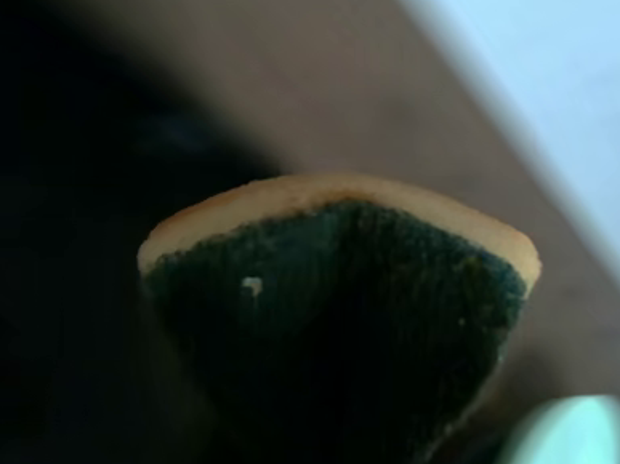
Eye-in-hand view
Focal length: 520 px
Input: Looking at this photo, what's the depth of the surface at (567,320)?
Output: From the lens, the surface at (567,320) is about 488 millimetres away.
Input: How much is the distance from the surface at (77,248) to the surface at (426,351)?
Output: From the surface at (77,248) to the surface at (426,351) it is 166 millimetres.
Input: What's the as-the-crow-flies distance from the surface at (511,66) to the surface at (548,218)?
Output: Going straight from the surface at (511,66) to the surface at (548,218) covers 153 millimetres.
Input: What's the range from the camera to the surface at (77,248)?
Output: Seen from the camera, the surface at (77,248) lies at a depth of 198 millimetres.
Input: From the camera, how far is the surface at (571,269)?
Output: The surface at (571,269) lies at roughly 500 millimetres from the camera.
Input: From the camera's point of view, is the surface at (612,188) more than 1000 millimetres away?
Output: nope
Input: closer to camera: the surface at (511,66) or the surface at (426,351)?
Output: Of the surface at (511,66) and the surface at (426,351), the one in front from the camera's view is the surface at (426,351).
